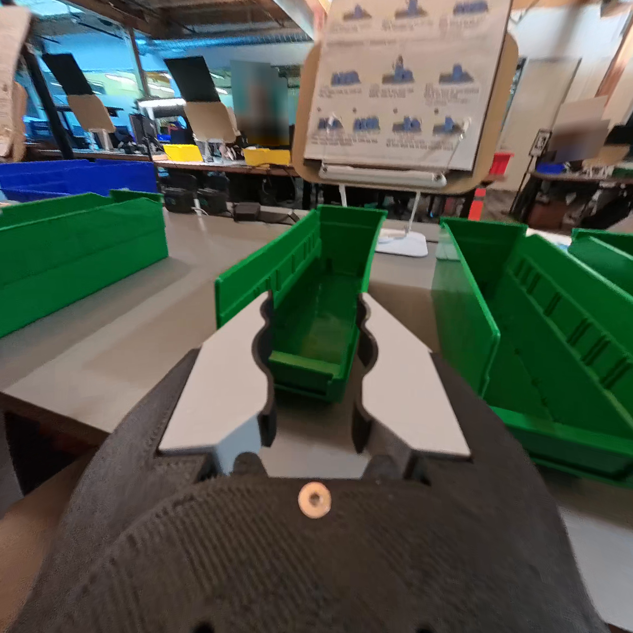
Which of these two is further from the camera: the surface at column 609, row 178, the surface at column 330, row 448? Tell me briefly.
The surface at column 609, row 178, by depth.
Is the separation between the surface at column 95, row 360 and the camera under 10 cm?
No
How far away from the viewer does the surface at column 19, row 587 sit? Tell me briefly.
Looks like 20 cm.
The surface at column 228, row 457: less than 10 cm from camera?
Yes
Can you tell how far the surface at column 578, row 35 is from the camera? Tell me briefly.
The camera is 472 cm from the surface at column 578, row 35.
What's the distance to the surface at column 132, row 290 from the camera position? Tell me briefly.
I'd say 37 cm.
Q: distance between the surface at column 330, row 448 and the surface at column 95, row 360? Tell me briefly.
My estimate is 24 cm.
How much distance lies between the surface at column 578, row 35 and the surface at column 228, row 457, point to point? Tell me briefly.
About 830 cm.
